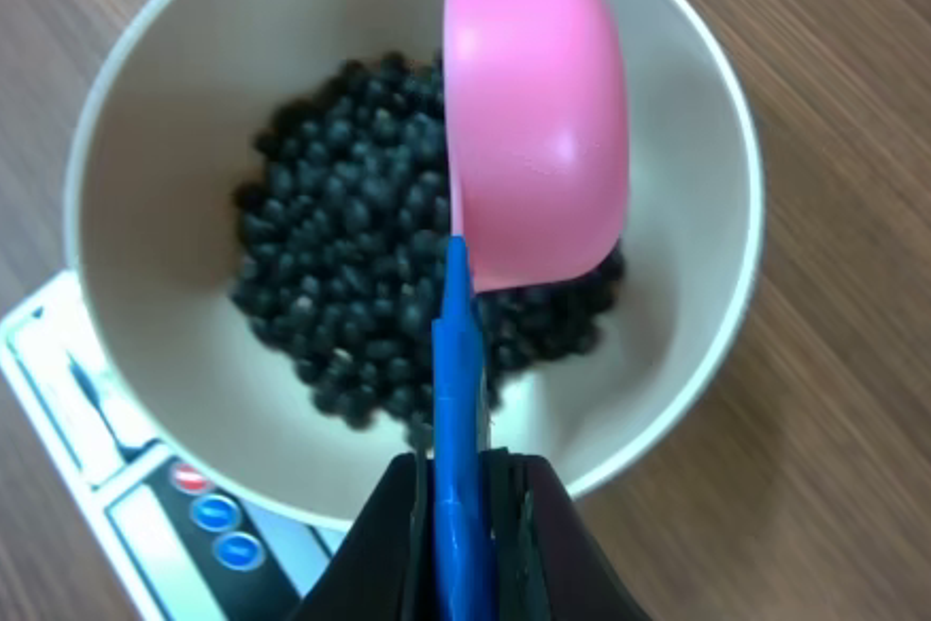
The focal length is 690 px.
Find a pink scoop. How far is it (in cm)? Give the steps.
Location: (536, 103)
Endpoints: (446, 127), (627, 114)
Size in the image = sqrt((627 - 446)^2 + (127 - 114)^2) = 181 px
Real size: about 3.3 cm
Distance from the camera = focal length * real size / size in the image = 690 * 3.3 / 181 = 12.6 cm
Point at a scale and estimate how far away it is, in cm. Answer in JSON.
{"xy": [215, 560], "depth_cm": 21.9}
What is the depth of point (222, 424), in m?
0.168
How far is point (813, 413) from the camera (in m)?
0.247
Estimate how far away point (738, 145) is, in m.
0.168
